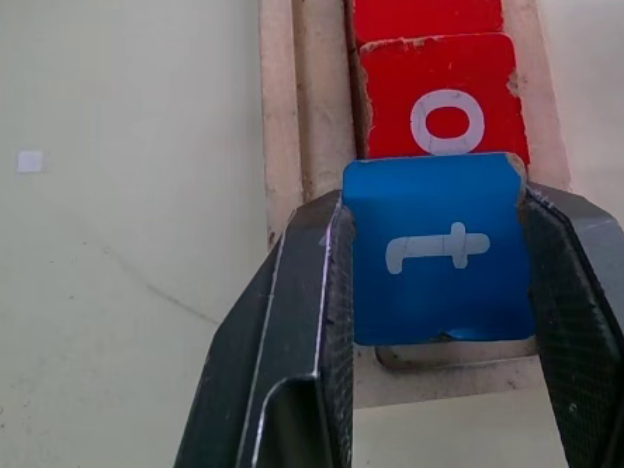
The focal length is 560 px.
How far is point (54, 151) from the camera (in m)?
0.117
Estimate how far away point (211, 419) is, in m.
0.056
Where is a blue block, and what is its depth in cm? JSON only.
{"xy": [425, 210], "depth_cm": 9.3}
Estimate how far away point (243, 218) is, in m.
0.112
